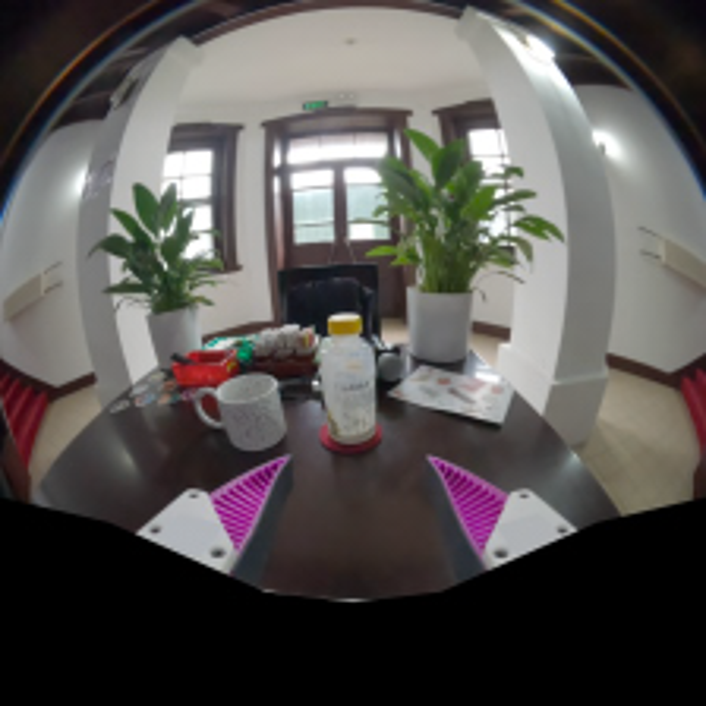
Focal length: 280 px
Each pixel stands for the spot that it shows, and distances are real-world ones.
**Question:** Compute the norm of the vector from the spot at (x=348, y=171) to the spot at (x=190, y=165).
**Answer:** 2.17 metres

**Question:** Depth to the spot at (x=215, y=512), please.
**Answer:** 0.08 metres

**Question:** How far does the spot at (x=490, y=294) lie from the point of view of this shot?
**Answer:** 2.96 metres

